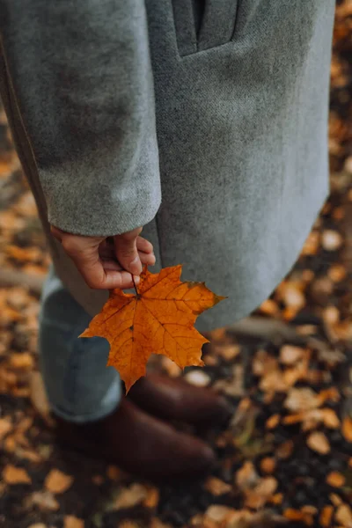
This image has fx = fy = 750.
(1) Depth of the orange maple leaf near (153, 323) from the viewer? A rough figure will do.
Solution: 74 centimetres
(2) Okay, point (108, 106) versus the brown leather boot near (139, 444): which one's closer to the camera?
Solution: point (108, 106)
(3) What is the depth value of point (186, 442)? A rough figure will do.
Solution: 117 centimetres
